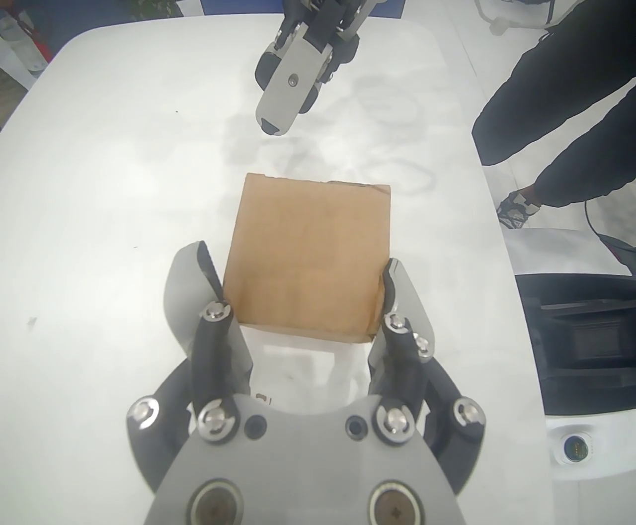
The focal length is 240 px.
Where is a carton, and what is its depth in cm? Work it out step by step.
Location: (308, 258)
Endpoints: (230, 247), (384, 266)
Size in the image = sqrt((384 - 230)^2 + (266 - 247)^2) = 155 px
Actual size ≈ 7.9 cm
Distance from the camera = focal length * actual size / size in the image = 240 * 7.9 / 155 = 12.2 cm
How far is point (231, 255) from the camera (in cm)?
12.1
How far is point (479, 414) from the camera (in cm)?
6.8
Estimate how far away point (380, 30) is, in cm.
32.8
